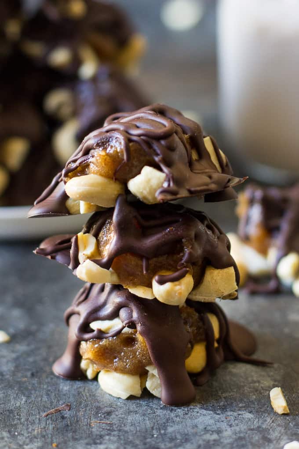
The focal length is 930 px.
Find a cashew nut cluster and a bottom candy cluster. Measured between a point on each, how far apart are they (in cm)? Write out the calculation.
Cashew nut cluster: at (137, 162), depth ≈ 20.6 cm
Bottom candy cluster: at (147, 344), depth ≈ 21.6 cm
Gap across the image ≈ 4.2 cm
Depth gap = 21.6 − 20.6 = 1.0 cm
Distance = √(gap across the image² + depth gap²) = √(4.2² + 1.0²) = 4.3 cm
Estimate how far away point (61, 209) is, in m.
0.214
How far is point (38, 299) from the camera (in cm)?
28.2
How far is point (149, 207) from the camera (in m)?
0.214
